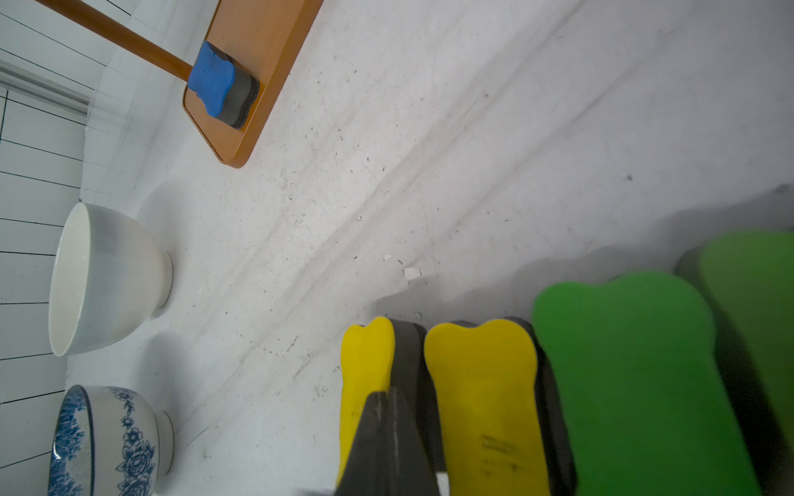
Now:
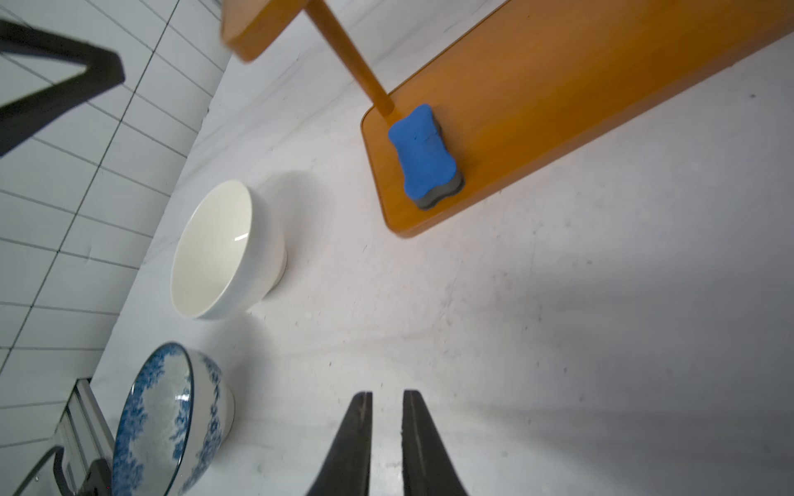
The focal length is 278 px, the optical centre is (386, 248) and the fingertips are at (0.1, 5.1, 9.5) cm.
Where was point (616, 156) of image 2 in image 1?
out of view
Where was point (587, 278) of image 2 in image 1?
[358, 82]
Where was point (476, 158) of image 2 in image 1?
[261, 59]
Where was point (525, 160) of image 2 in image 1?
[289, 32]
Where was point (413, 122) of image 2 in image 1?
[200, 62]
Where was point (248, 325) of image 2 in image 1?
[161, 343]
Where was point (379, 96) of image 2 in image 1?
[178, 68]
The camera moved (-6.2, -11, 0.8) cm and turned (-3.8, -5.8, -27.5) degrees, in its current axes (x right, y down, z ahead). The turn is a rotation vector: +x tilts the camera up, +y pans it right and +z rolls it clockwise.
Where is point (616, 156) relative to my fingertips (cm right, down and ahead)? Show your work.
In image 1: out of view, so can't triangulate
Estimated depth ≈ 15.6 cm
Right of the camera ≈ 13.0 cm
Down from the camera ≈ -4.8 cm
From the fingertips = (right, down, depth) − fingertips = (13.0, -4.8, 15.6) − (0.1, 5.1, 9.5) = (12.9, -9.9, 6.1) cm
Would the fingertips close on that exact spot? no
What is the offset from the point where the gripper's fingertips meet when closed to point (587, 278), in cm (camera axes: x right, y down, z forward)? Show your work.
In image 1: (358, 82)
Lens distortion: small
With the camera's turn undone = (358, 82) rotated by (3.8, 5.8, 27.5) degrees = (473, 68)
Shift in y = 68 − 278 = -210 px
Pixels from centre = 68 − 248 = -180 px
Depth = (focal length × move down − pixels from centre × move ahead) ÷ shift = (278 × (-11) − (-180) × 0.8) ÷ (-210) = (-3058 − (-144)) ÷ (-210) = -2914 ÷ (-210) = 13.9 cm
Right of the camera = (x − centre x) × depth ÷ focal length = (587 − 386) × 13.9 ÷ 278 = 10.1 cm
Down from the camera = (y − centre y) × depth ÷ focal length = (278 − 248) × 13.9 ÷ 278 = 1.5 cm
From the fingertips = (right, down, depth) − fingertips = (10.1, 1.5, 13.9) − (0.1, 5.1, 9.5) = (10.0, -3.6, 4.4) cm
Would the fingertips close on that exact spot? no
